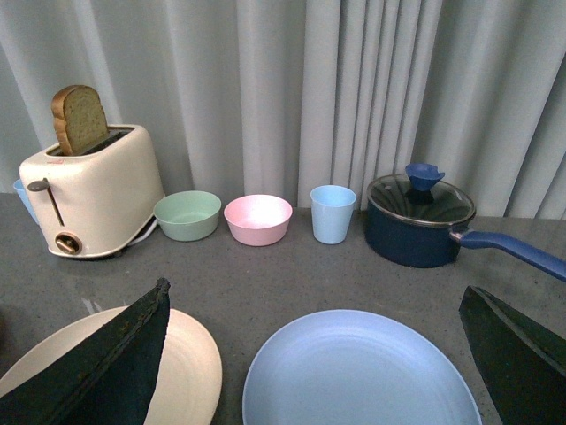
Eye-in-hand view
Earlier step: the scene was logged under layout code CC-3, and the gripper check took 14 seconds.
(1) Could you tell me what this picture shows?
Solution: A dark tabletop holds a cream toaster with a slice of bread, two small bowls, a light blue cup, a dark blue lidded pot and two plates, with a pale curtain behind and dark gripper fingers at the sides.
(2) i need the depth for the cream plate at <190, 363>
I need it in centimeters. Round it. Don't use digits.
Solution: Thirty-eight centimetres.
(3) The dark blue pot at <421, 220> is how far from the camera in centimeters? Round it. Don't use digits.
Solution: Fifty-one centimetres.
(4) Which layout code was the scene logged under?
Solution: CC-3
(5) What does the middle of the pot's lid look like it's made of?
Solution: Clear glass
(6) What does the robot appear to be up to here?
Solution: It seems to be handling or arranging kitchen items on a table, though the exact task isn't clear.
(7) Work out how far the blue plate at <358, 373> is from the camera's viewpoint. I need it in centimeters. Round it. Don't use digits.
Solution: Thirty-eight centimetres.
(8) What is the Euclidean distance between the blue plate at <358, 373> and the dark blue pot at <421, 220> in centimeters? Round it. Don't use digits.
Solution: Twenty-four centimetres.
